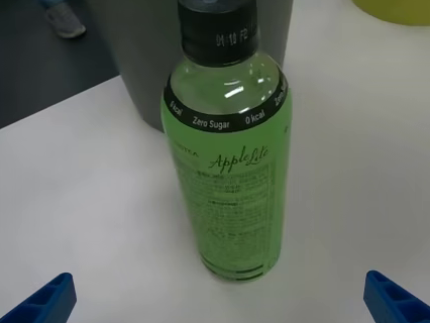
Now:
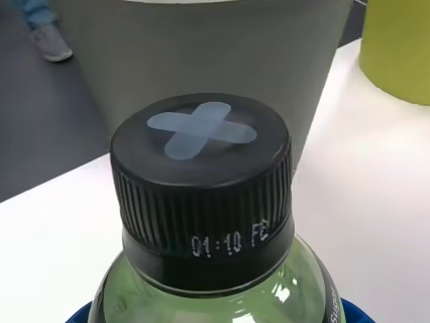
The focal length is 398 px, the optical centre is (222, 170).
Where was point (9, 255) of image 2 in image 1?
[21, 165]
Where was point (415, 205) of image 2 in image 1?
[396, 108]
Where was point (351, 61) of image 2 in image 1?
out of view
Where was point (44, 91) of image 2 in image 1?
[60, 67]
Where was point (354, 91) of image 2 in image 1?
[343, 16]
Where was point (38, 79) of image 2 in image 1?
[54, 56]
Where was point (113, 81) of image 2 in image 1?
out of view
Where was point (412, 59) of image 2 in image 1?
out of view
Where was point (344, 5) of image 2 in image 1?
out of view
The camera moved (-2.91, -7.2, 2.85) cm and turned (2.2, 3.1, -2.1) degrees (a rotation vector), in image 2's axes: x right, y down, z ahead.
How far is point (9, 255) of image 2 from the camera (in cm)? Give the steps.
In image 1: (21, 165)
Lens distortion: small
Corrected for the turn = (21, 165) rotated by (-2.2, -3.1, 2.1) degrees = (-7, 172)
Shift in y = 172 - 255 = -83 px
Pixels from centre = 172 - 170 = 2 px
Depth = (focal length * move down - pixels from centre * move ahead) / shift = (398 * (-7.2) - 2 * 2.85) / (-83) = (-2865.6 - 5.7) / (-83) = -2871.3 / (-83) = 34.6 cm
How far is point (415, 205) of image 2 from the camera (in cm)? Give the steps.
In image 1: (396, 108)
Lens distortion: small
Corrected for the turn = (396, 108) rotated by (-2.2, -3.1, 2.1) degrees = (372, 131)
Shift in y = 131 - 205 = -74 px
Pixels from centre = 131 - 170 = -39 px
Depth = (focal length * move down - pixels from centre * move ahead) / shift = (398 * (-7.2) - (-39) * 2.85) / (-74) = (-2865.6 - (-111.15)) / (-74) = -2754.45 / (-74) = 37.2 cm
